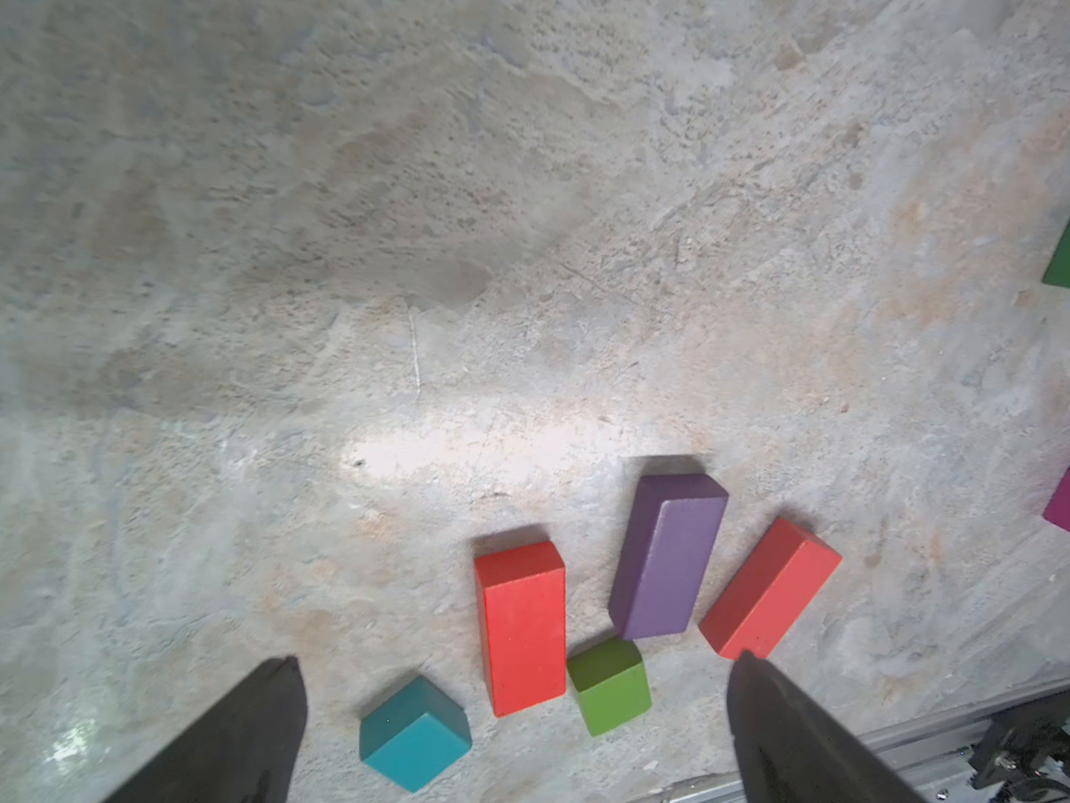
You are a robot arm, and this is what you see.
For my lab report, what is the width of the purple bar? [meters] Leave out the unit. Answer: 0.032
Please, the length of the purple bar? [meters] Leave out the unit. Answer: 0.062
open gripper how much for the green square located at column 609, row 687? [meters] Leave out the unit. Answer: 0.028
How much distance separates the camera from the purple bar? [meters] Leave out the unit. Answer: 0.174
In this picture, how far from the camera is the teal square located at column 414, row 733? [meters] Leave out the unit. Answer: 0.172
